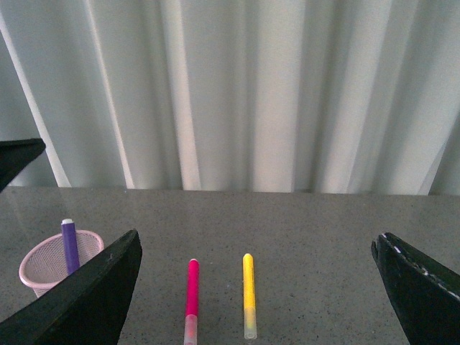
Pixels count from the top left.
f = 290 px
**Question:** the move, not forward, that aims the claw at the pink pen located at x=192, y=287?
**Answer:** 2.5 inches left and 10.9 inches down

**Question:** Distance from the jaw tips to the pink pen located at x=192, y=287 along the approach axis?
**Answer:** 7.8 inches

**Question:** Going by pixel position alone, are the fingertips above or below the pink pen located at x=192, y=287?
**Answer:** above

